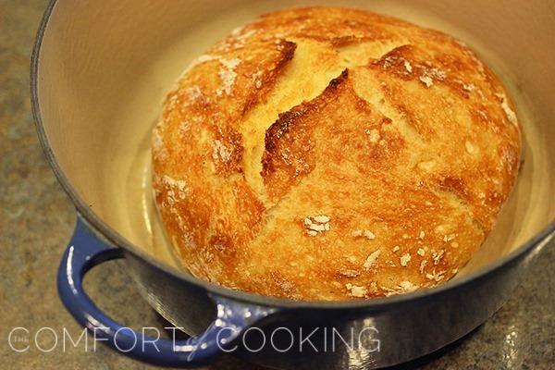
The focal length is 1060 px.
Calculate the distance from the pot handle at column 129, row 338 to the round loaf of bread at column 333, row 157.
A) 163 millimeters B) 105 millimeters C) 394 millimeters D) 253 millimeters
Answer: A
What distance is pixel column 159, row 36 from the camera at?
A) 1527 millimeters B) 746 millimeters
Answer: B
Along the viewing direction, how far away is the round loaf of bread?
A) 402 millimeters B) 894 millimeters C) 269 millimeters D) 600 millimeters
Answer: D
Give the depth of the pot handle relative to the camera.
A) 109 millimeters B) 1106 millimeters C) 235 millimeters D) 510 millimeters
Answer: D
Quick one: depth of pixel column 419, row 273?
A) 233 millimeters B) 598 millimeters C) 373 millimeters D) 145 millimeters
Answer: B
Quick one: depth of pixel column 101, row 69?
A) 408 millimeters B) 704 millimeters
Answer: B
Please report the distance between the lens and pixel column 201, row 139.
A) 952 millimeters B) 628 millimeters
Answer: B
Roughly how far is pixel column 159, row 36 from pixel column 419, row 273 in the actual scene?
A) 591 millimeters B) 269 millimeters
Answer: B
